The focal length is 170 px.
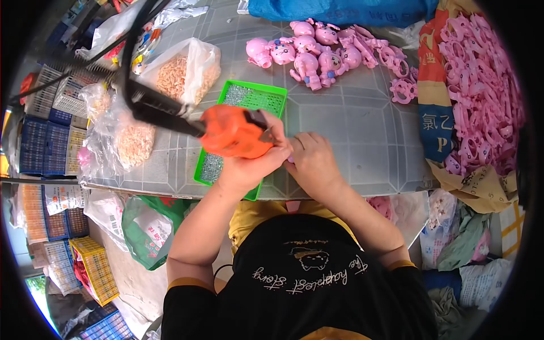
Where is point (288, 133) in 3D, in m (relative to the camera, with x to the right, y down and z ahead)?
(0.051, -0.071, 0.373)

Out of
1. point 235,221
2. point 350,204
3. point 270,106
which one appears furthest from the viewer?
point 235,221

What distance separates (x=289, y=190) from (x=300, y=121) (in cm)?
15.3

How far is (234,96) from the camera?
1.240ft

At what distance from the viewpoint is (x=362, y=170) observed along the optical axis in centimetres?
34.7

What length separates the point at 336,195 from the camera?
278mm

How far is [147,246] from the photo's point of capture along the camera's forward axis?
0.62 m

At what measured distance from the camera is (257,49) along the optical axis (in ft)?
1.17

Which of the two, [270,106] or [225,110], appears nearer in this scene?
[225,110]

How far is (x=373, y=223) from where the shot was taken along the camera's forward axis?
267 mm

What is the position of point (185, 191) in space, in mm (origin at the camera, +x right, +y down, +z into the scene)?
(-197, 64, 394)

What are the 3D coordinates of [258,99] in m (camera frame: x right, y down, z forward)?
(-0.017, -0.153, 0.378)

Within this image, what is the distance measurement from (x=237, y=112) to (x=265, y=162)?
80mm

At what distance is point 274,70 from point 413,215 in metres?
0.81

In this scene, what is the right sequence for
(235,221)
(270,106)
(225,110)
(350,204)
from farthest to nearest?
(235,221) > (270,106) > (350,204) > (225,110)

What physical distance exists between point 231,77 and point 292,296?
1.552 ft

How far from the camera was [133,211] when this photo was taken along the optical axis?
0.59 metres

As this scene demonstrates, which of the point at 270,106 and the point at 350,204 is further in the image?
the point at 270,106

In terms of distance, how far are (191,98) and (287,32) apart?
336 millimetres

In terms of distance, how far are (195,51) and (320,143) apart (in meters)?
0.34

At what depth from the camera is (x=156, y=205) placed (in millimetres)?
567

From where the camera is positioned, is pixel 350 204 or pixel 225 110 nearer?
pixel 225 110

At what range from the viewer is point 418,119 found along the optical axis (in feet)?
1.07
